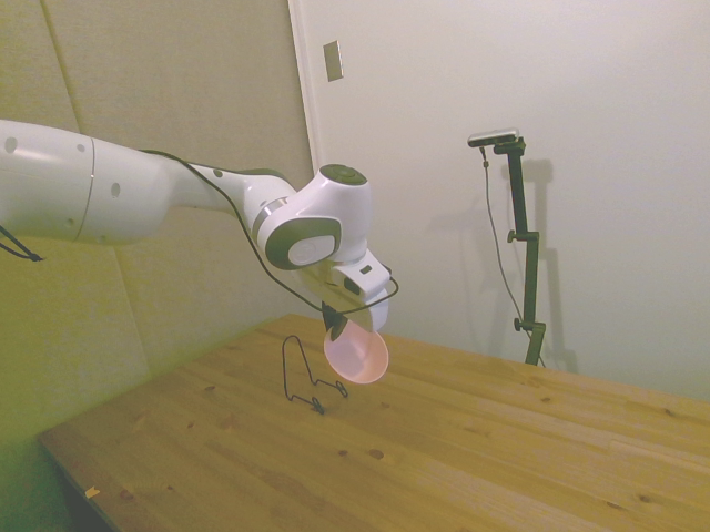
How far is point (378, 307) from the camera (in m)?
0.69
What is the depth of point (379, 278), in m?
0.68
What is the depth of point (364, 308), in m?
0.70
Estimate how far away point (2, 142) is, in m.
0.37
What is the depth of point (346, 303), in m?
0.73
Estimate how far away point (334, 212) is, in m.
0.60
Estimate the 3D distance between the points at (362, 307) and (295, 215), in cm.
20.6
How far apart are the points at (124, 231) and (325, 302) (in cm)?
39.7
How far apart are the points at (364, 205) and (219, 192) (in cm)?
20.6
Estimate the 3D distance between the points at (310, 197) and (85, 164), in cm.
26.4
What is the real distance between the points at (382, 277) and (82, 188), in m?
0.42
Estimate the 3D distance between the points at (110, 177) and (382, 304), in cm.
41.9
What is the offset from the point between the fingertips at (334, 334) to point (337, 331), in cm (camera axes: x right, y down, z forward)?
0.7, -0.7, -1.8
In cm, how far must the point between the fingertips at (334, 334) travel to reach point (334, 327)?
3.7
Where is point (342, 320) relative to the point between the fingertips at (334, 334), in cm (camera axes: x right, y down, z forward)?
1.6, -3.0, -3.9
